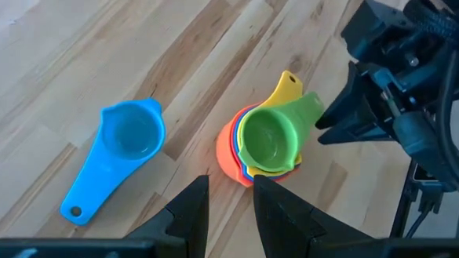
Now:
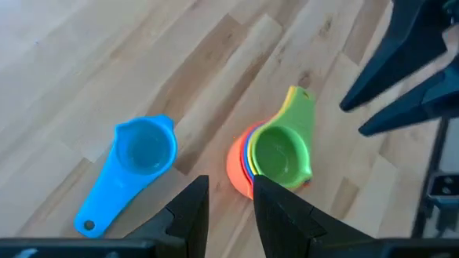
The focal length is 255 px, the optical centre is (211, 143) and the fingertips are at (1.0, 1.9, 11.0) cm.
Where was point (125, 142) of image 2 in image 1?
[111, 126]
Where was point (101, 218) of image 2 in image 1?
[88, 204]
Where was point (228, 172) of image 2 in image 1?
[218, 157]
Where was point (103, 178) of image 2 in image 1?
[89, 163]
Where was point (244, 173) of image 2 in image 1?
[234, 158]
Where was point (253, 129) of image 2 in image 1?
[243, 113]
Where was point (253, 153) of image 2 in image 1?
[242, 137]
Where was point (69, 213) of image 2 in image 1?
[55, 200]
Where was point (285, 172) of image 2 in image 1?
[274, 157]
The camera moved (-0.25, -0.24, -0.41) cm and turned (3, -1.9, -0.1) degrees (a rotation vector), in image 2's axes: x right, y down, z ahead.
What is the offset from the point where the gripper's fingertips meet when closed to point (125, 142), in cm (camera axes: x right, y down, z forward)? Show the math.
In image 1: (111, 126)
Lens distortion: small
Corrected for the turn = (111, 126) rotated by (-3, 1.9, 0.1) degrees = (121, 139)
Disparity in x = 121 − 125 = -4 px, too small to triangulate
Estimated depth ≈ 26.2 cm
Right of the camera = (x − centre x) × depth / focal length = (125 − 211) × 26.2 / 255 = -8.8 cm
Down from the camera = (y − centre y) × depth / focal length = (142 − 143) × 26.2 / 255 = -0.1 cm
Offset = (right, down, depth) − fingertips = (-8.8, -0.1, 26.2) − (1.0, 1.9, 11.0) = (-9.8, -2.0, 15.2) cm
Between the fingers? no
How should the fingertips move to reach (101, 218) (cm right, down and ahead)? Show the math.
In image 1: (88, 204)
Lens distortion: small
Corrected for the turn = (88, 204) rotated by (-3, 1.9, 0.1) degrees = (97, 217)
Disparity in x = 97 − 101 = -4 px, too small to triangulate
Estimated depth ≈ 24.3 cm
Right of the camera = (x − centre x) × depth / focal length = (101 − 211) × 24.3 / 255 = -10.5 cm
Down from the camera = (y − centre y) × depth / focal length = (218 − 143) × 24.3 / 255 = 7.1 cm
Offset = (right, down, depth) − fingertips = (-10.5, 7.1, 24.3) − (1.0, 1.9, 11.0) = (-11.5, 5.2, 13.3) cm
Between the fingers? no
